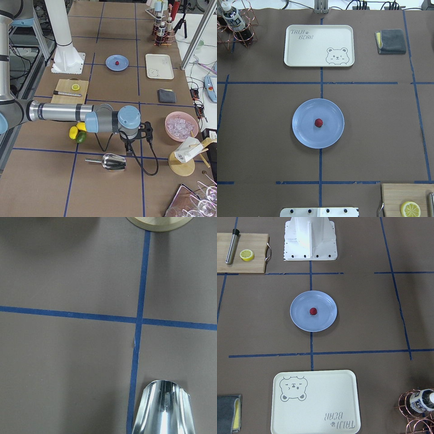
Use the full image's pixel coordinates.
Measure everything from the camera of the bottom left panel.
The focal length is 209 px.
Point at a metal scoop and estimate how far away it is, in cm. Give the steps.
Position in the image: (163, 410)
Endpoints: (138, 407), (190, 407)
Size in pixels = 190 − 138 = 52 px
Real size ≈ 8.2 cm
Depth = focal length × real size / size in pixels = 209 × 8.2 / 52 = 33.0 cm
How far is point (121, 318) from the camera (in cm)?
35.8
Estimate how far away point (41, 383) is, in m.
0.364
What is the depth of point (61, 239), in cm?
37.9
